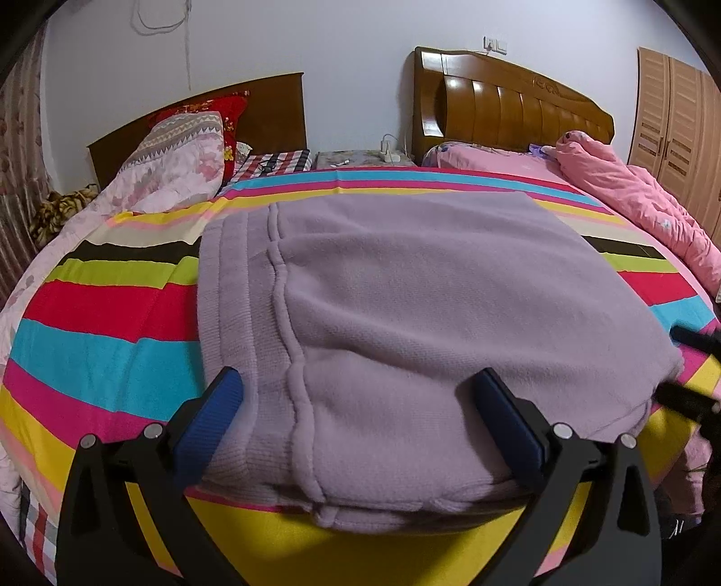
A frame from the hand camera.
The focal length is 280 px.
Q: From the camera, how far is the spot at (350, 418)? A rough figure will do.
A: 9 cm
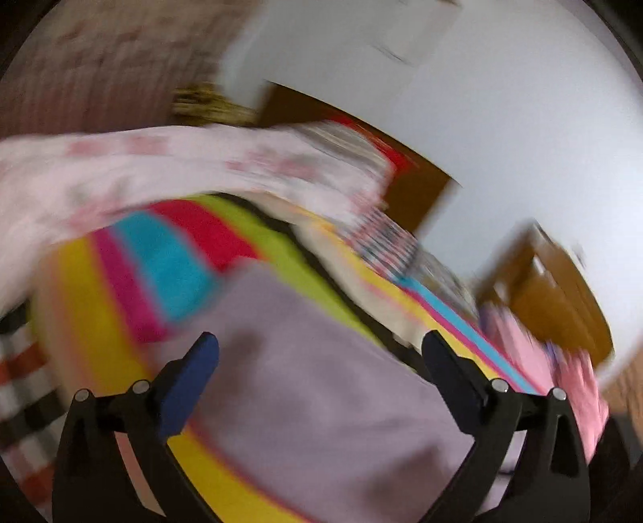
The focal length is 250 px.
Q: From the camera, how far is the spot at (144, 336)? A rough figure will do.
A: 14 cm
